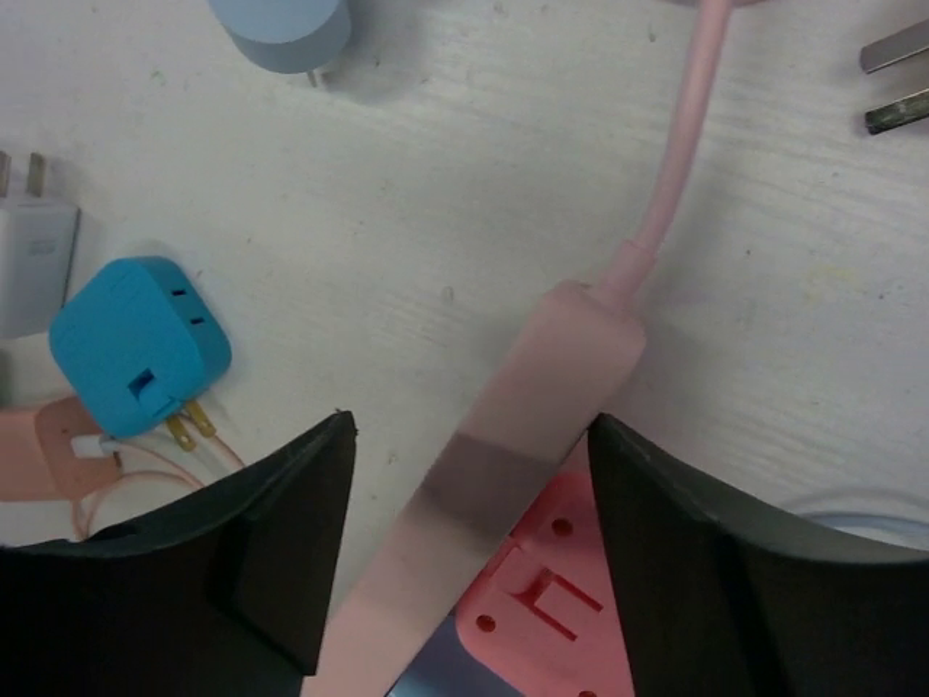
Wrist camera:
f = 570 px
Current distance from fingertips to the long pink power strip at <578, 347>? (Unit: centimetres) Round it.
4 cm
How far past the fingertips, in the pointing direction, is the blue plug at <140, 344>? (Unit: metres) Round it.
0.06 m
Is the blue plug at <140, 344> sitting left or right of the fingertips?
left
